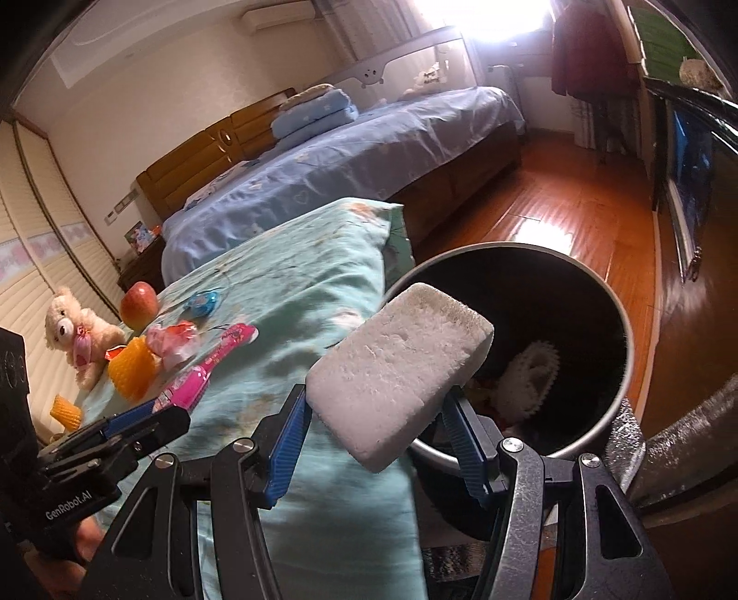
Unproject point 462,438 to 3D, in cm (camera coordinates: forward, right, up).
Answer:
(8.7, 3.0, -4.1)

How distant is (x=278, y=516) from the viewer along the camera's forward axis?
117mm

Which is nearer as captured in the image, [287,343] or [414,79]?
[287,343]

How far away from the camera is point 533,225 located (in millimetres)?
973

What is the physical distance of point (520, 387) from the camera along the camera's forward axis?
0.815 ft

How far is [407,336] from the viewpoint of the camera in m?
0.117

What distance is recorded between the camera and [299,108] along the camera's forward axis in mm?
1372

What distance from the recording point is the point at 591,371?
18.0 centimetres

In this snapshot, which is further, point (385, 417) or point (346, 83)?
point (346, 83)

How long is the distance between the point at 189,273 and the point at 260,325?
1.433ft

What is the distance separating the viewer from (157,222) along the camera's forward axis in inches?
71.67

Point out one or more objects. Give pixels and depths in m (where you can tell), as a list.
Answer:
- green bedspread (295, 296): 0.242 m
- dark bin (618, 397)
- pink pouch (208, 367): 0.157 m
- white foam block (399, 372): 0.106 m

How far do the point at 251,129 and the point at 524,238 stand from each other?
8.288 feet

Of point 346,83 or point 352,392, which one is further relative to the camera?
point 346,83

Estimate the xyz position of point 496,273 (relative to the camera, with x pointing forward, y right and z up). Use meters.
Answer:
(0.255, 0.117, 0.042)

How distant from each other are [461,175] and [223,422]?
46.51 inches

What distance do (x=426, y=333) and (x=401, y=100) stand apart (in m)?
2.177

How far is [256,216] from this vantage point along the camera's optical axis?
1.948 ft
